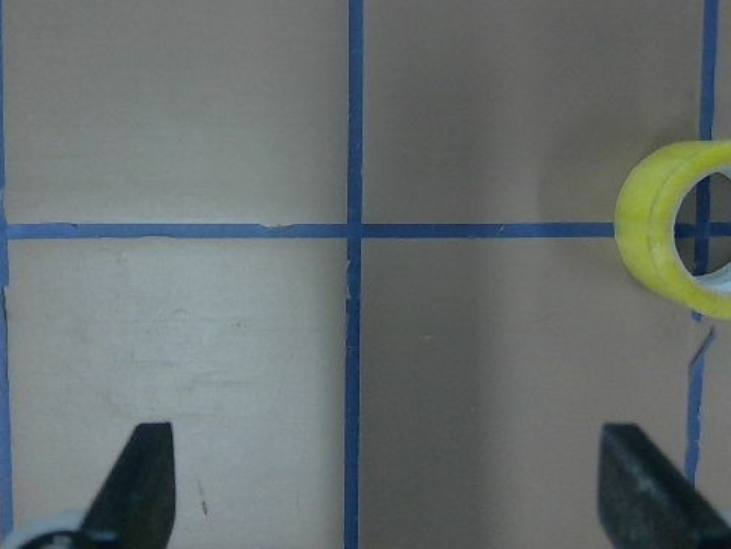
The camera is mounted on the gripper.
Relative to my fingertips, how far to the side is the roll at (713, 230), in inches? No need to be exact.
About 10 in to the right.
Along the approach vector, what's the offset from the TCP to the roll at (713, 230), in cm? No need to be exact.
About 33 cm along the axis.
